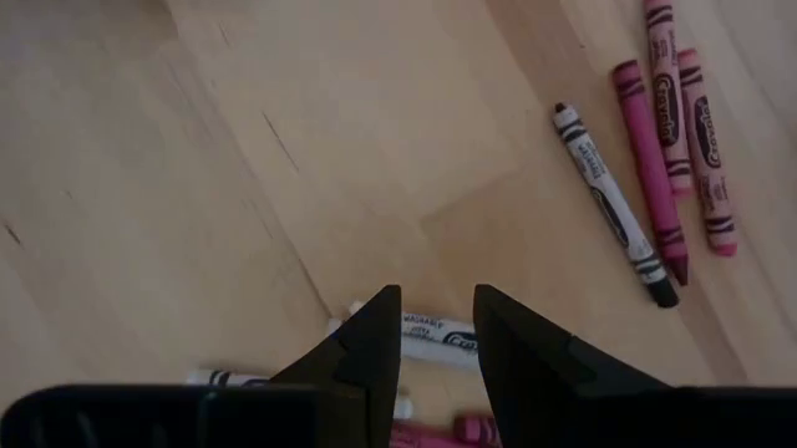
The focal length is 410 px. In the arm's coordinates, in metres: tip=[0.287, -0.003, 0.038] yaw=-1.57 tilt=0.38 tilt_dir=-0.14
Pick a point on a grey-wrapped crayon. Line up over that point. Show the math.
Grey-wrapped crayon: pixel (427, 339)
Spot straight below the gripper: (423, 276)
Offset right in the image ≈ 0.000 m
Offset up in the image ≈ -0.023 m
Image right, in the arm's axes = (cos(yaw), sin(yaw)) = (cos(-1.57), sin(-1.57)) = (0.001, -1.000)
Image up, in the arm's axes = (-sin(yaw), cos(yaw)) = (1.000, 0.001)
Move = offset right · image right + offset up · image up = 0.000 · (0.001, -1.000) + (-0.023) · (1.000, 0.001) = (-0.023, 0.000) m
New position = tip + move = (0.287, -0.003) + (-0.023, 0.000) = (0.264, -0.003) m
Distance to move = √((-0.023)² + 0.000²) = 0.023 m
Lined up before moving (within 0.02 m)? 0.023 ≥ 0.02, so no
